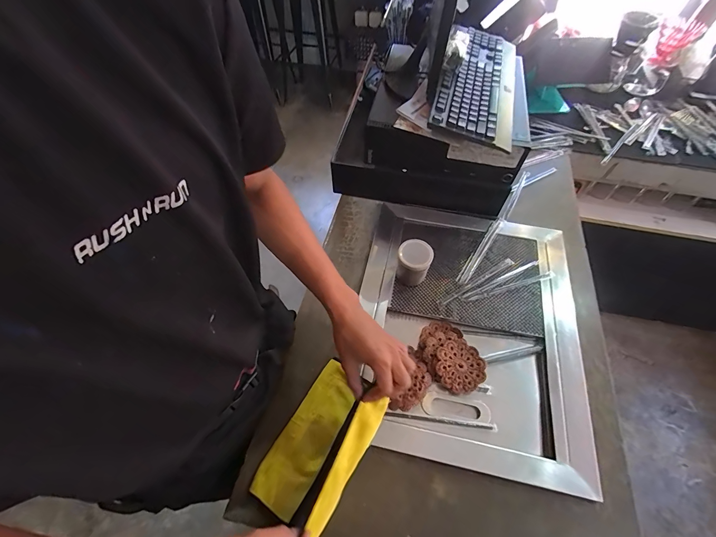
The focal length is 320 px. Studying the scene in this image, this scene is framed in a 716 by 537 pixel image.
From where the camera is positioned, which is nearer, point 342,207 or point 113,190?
point 113,190

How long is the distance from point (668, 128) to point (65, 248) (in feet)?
4.716

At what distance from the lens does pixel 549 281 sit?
2.225ft

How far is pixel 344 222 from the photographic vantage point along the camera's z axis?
78.6 centimetres

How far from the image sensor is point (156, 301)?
0.209 metres

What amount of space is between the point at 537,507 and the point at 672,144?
107.4cm

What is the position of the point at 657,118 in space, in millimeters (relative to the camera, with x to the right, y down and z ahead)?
(912, -456, 963)

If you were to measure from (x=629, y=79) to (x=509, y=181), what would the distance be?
930mm

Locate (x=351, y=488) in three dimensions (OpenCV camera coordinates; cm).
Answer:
(-0.9, 34.2, 49.2)

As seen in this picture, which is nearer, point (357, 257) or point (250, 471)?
point (250, 471)

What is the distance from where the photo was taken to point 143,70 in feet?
0.534

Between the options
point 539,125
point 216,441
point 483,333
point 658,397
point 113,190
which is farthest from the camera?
point 658,397

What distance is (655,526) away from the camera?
47.35 inches

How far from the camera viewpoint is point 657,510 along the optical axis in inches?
48.95

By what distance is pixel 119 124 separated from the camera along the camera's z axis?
6.08 inches

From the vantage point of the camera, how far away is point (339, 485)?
0.442 m

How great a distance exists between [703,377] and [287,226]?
6.724ft

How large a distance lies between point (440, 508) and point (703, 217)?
4.317 ft

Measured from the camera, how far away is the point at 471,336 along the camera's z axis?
0.633 m

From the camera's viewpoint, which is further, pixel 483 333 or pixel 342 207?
pixel 342 207

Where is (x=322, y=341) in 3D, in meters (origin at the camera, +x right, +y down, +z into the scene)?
(-0.069, 0.140, 0.610)

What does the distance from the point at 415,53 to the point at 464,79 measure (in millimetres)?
172

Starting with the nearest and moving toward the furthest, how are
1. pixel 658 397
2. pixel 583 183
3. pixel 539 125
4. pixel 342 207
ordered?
pixel 342 207 < pixel 539 125 < pixel 583 183 < pixel 658 397
